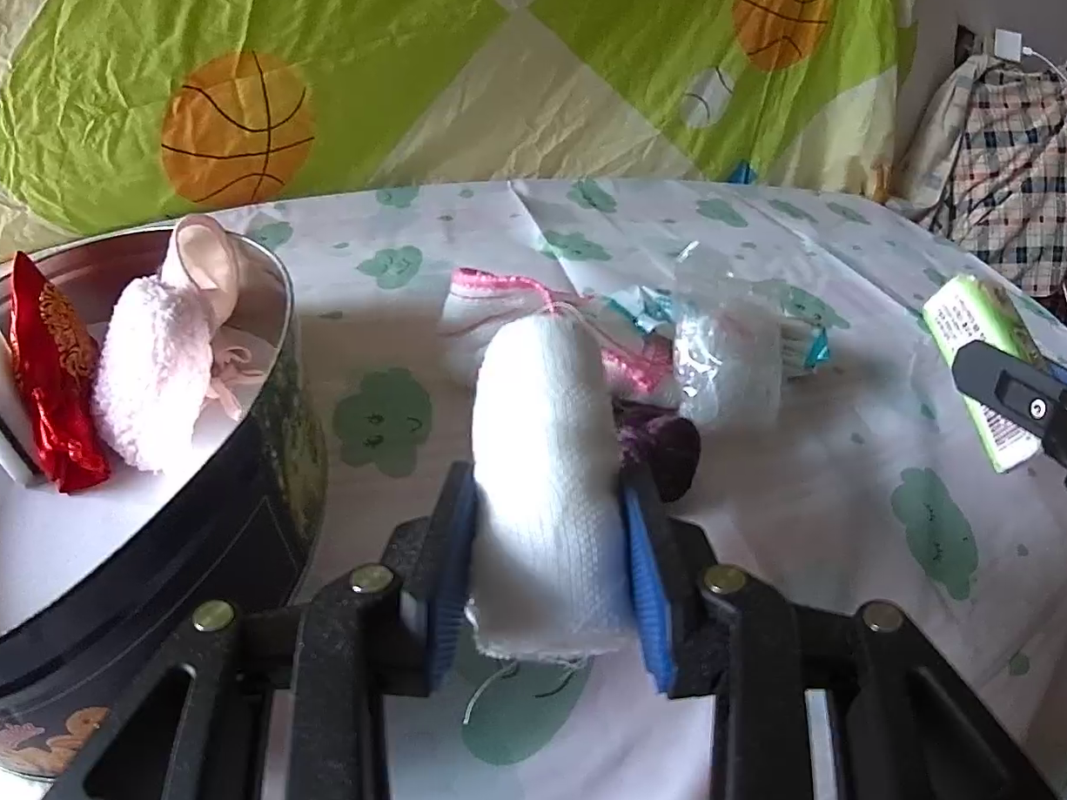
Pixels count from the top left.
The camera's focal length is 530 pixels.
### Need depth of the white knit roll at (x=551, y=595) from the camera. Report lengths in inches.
Approx. 3.7 in

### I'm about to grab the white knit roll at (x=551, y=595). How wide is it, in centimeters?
Approx. 2.9 cm

